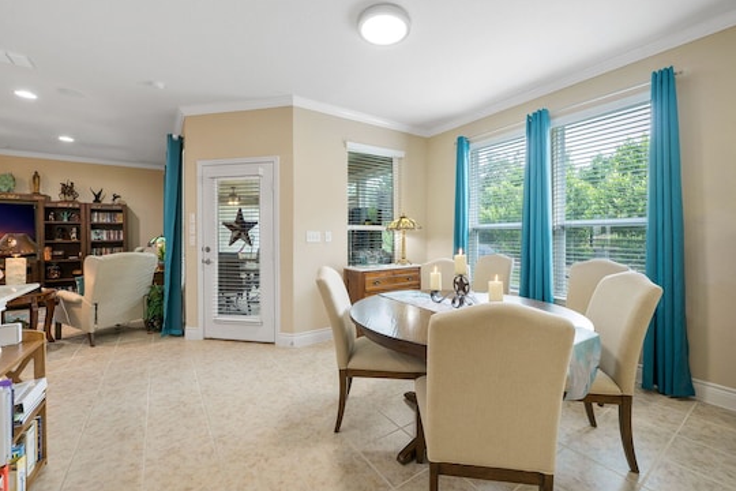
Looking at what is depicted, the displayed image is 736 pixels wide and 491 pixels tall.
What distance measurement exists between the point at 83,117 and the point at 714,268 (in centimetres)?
643

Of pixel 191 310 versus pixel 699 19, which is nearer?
pixel 699 19

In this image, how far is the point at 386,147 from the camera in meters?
4.17

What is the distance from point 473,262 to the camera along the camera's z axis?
412 centimetres

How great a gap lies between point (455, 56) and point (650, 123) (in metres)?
1.57

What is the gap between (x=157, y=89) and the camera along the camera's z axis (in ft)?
10.4

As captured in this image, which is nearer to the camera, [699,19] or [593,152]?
[699,19]

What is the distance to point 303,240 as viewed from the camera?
11.7 ft

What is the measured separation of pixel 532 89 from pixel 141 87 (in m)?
3.92

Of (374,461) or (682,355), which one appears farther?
(682,355)

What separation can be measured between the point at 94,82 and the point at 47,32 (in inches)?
32.3

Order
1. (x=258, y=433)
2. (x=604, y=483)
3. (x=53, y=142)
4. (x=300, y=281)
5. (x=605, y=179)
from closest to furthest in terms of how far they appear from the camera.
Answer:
(x=604, y=483)
(x=258, y=433)
(x=605, y=179)
(x=300, y=281)
(x=53, y=142)

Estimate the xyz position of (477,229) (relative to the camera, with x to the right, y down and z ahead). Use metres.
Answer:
(1.36, -0.20, 4.01)

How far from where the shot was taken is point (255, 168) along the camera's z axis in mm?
3534

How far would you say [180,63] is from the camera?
2.70 metres

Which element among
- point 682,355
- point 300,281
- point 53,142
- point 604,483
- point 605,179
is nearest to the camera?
point 604,483

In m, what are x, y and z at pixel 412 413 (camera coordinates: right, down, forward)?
(0.29, 1.12, 2.18)

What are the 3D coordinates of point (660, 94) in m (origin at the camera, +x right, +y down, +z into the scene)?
(2.18, -1.13, 2.40)

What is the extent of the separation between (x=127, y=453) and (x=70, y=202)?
572 centimetres

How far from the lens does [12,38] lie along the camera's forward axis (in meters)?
2.32

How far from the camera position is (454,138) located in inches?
164

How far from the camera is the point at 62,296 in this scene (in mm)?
3554

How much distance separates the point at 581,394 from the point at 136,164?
7652mm
